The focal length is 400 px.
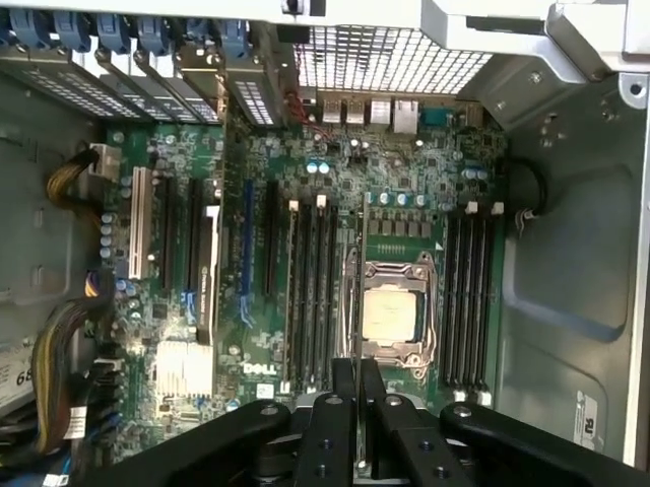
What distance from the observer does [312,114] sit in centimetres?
30.7

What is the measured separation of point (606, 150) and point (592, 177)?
18 mm

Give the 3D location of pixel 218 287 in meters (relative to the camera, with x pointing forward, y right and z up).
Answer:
(0.249, -0.066, -0.025)

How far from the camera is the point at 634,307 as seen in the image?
17.4 cm

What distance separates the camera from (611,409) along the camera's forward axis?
19.4 centimetres

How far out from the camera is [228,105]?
247 mm

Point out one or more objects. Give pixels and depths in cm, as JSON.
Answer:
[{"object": "motherboard", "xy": [406, 171], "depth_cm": 31.8}, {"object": "CPU socket", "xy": [391, 309], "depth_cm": 31.3}]

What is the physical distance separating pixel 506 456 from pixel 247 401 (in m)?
0.27

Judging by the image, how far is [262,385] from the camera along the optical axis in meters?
0.32

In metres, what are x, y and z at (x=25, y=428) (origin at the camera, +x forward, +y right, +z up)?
(0.244, -0.184, -0.112)

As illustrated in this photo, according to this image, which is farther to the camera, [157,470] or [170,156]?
[170,156]

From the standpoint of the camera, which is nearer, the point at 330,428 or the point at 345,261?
the point at 330,428

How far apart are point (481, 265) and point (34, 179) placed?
0.32m

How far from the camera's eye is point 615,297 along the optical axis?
7.78 inches

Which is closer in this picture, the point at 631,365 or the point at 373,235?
the point at 631,365

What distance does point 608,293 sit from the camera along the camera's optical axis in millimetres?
203

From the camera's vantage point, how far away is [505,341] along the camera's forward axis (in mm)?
314

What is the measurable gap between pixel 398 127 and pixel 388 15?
124mm
